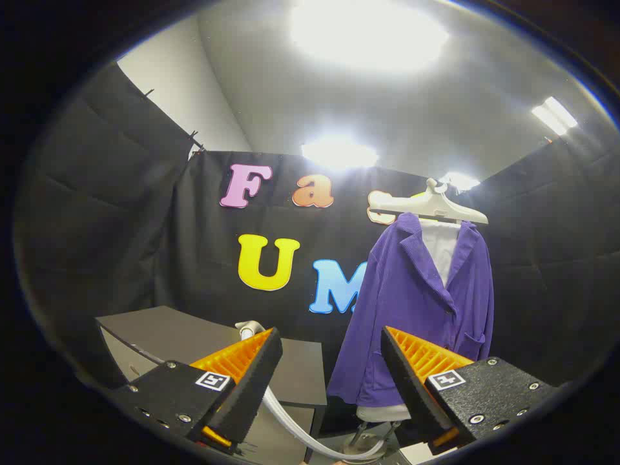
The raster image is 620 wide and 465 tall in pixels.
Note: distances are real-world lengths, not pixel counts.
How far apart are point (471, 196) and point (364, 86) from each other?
5.414 feet

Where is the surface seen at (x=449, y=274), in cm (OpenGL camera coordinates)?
(33.3, -11.4, -42.2)

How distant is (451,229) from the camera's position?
0.468 meters

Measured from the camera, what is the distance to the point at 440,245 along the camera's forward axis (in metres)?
0.462

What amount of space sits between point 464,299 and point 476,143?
2.901m

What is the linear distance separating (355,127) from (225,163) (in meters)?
1.963

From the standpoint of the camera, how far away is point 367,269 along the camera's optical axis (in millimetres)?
476

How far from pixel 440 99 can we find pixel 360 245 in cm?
208.6

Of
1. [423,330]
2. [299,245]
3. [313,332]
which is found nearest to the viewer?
[423,330]

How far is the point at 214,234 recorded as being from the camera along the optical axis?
3.325 ft

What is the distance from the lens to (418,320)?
39.9 cm

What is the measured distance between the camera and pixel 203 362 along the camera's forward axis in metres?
0.082

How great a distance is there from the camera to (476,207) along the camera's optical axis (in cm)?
98.2

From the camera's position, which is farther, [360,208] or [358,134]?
[358,134]

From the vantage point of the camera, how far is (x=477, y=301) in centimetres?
37.9

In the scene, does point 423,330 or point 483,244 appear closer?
point 423,330

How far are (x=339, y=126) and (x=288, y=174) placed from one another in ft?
5.849

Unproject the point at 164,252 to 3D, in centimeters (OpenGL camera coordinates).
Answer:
(-78.3, -11.2, -93.2)

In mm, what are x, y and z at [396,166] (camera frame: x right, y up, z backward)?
(1397, 1265, -3144)

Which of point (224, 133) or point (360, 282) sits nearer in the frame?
point (360, 282)

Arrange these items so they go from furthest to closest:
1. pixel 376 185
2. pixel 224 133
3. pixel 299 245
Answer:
pixel 224 133 → pixel 376 185 → pixel 299 245

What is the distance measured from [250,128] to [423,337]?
3.111 meters

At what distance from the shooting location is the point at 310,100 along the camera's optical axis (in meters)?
1.953
